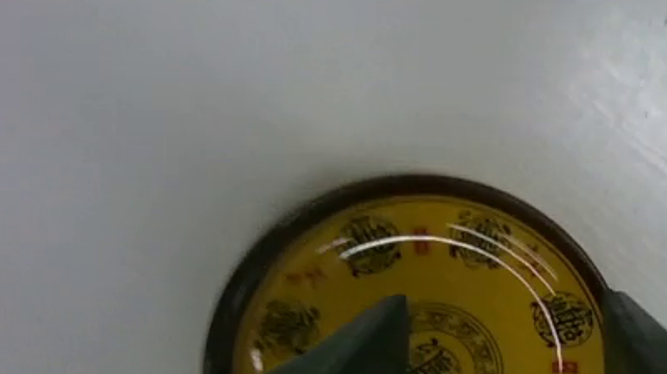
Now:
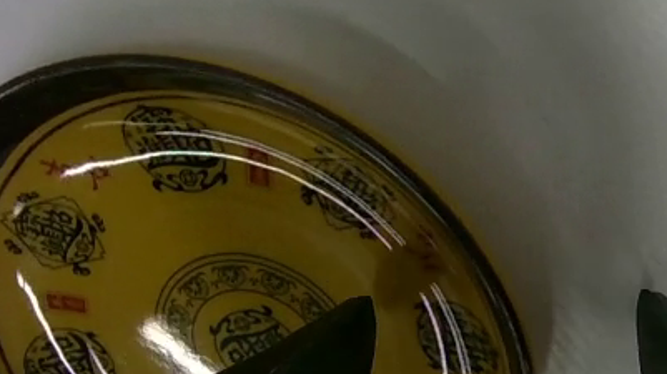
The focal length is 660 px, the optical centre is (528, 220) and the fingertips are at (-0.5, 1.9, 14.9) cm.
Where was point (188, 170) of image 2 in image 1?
[376, 257]
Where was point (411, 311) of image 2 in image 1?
[529, 310]
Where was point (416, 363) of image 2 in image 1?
[537, 348]
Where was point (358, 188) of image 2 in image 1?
[486, 233]
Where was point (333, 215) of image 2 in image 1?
[470, 259]
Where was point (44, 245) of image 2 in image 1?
[278, 340]
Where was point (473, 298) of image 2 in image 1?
[569, 281]
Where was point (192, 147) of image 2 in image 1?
[377, 239]
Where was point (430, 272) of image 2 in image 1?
[538, 276]
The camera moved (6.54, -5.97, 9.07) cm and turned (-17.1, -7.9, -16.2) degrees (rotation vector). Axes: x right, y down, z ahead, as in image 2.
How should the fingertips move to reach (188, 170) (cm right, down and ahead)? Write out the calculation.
Match in image 1: (376, 257)
Lens distortion: small
With the camera's turn undone = (376, 257) rotated by (17.1, 7.9, 16.2) degrees = (489, 28)
Shift in x = 489 - 188 = 301 px
Pixels from centre = 489 - 528 = -39 px
Depth = (focal length * move right - pixels from centre * move ahead) / shift = (660 * 6.54 - (-39) * 9.07) / 301 = (4316.4 - (-353.73)) / 301 = 4670.13 / 301 = 15.5 cm
Right of the camera = (x - centre x) * depth / focal length = (188 - 528) * 15.5 / 660 = -8.0 cm
Down from the camera = (y - centre y) * depth / focal length = (170 - 220) * 15.5 / 660 = -1.2 cm
Offset = (right, down, depth) - fingertips = (-8.0, -1.2, 15.5) - (-0.5, 1.9, 14.9) = (-7.5, -3.1, 0.6) cm
Between the fingers? no
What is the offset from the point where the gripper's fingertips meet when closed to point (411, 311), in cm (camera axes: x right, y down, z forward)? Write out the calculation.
Match in image 1: (529, 310)
Lens distortion: small
With the camera's turn undone = (529, 310) rotated by (17.1, 7.9, 16.2) degrees = (623, 124)
Shift in x = 623 - 411 = 212 px
Pixels from centre = 623 - 528 = 95 px
Depth = (focal length * move right - pixels from centre * move ahead) / shift = (660 * 6.54 - 95 * 9.07) / 212 = (4316.4 - 861.65) / 212 = 3454.75 / 212 = 16.3 cm
Right of the camera = (x - centre x) * depth / focal length = (411 - 528) * 16.3 / 660 = -2.9 cm
Down from the camera = (y - centre y) * depth / focal length = (311 - 220) * 16.3 / 660 = 2.2 cm
Offset = (right, down, depth) - fingertips = (-2.9, 2.2, 16.3) - (-0.5, 1.9, 14.9) = (-2.4, 0.3, 1.4) cm
Between the fingers? maybe
